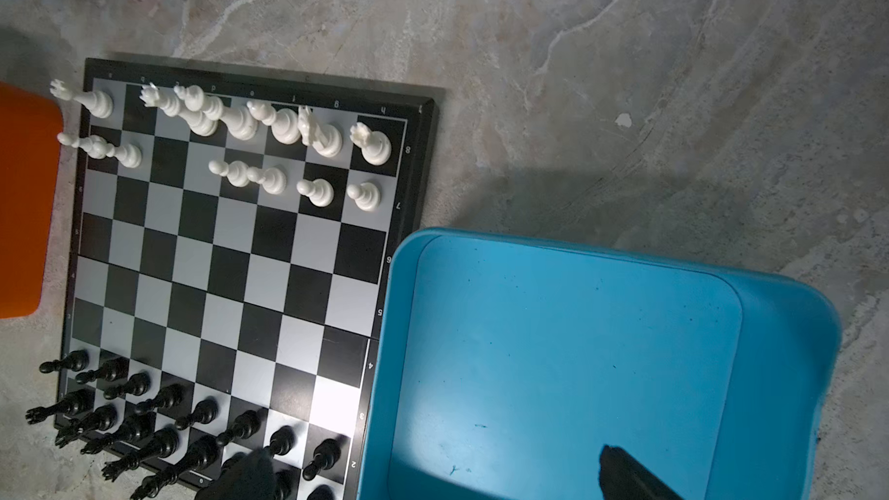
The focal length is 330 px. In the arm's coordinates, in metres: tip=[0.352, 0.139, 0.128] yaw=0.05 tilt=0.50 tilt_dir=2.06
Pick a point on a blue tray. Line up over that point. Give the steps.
Blue tray: pixel (553, 350)
Spot straight below the gripper: (472, 359)
Gap right in the picture ≈ 0.048 m
Gap up in the picture ≈ 0.008 m
Picture right, in the arm's axes = (cos(yaw), sin(yaw)) = (cos(0.05), sin(0.05)) = (0.999, 0.050)
Picture up, in the arm's axes = (-sin(yaw), cos(yaw)) = (-0.050, 0.999)
Move = gap right × picture right + gap up × picture up = 0.048 × (0.999, 0.050) + 0.008 × (-0.050, 0.999) = (0.048, 0.010) m
New position = tip + move = (0.352, 0.139) + (0.048, 0.010) = (0.400, 0.149) m
Distance to move = √(0.048² + 0.010²) = 0.049 m
Lined up before the move (within 0.02 m)? 0.049 ≥ 0.02, so no
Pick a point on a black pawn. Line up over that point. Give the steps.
Black pawn: pixel (328, 452)
Spot straight below the gripper: (472, 359)
Gap right in the picture ≈ -0.092 m
Gap up in the picture ≈ -0.057 m
Picture right, in the arm's axes = (cos(yaw), sin(yaw)) = (cos(0.05), sin(0.05)) = (0.999, 0.050)
Picture up, in the arm's axes = (-sin(yaw), cos(yaw)) = (-0.050, 0.999)
Move = gap right × picture right + gap up × picture up = -0.092 × (0.999, 0.050) + (-0.057) × (-0.050, 0.999) = (-0.089, -0.062) m
New position = tip + move = (0.352, 0.139) + (-0.089, -0.062) = (0.263, 0.077) m
Distance to move = √((-0.089)² + (-0.062)²) = 0.108 m
Lined up before the move (within 0.02 m)? 0.108 ≥ 0.02, so no
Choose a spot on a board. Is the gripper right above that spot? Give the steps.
Board: pixel (226, 285)
Spot straight below the gripper: (472, 359)
Gap right in the picture ≈ -0.171 m
Gap up in the picture ≈ 0.044 m
Picture right, in the arm's axes = (cos(yaw), sin(yaw)) = (cos(0.05), sin(0.05)) = (0.999, 0.050)
Picture up, in the arm's axes = (-sin(yaw), cos(yaw)) = (-0.050, 0.999)
Move = gap right × picture right + gap up × picture up = -0.171 × (0.999, 0.050) + 0.044 × (-0.050, 0.999) = (-0.173, 0.035) m
New position = tip + move = (0.352, 0.139) + (-0.173, 0.035) = (0.179, 0.174) m
Distance to move = √((-0.173)² + 0.035²) = 0.177 m
Lined up (within 0.02 m)? 0.177 ≥ 0.02, so no
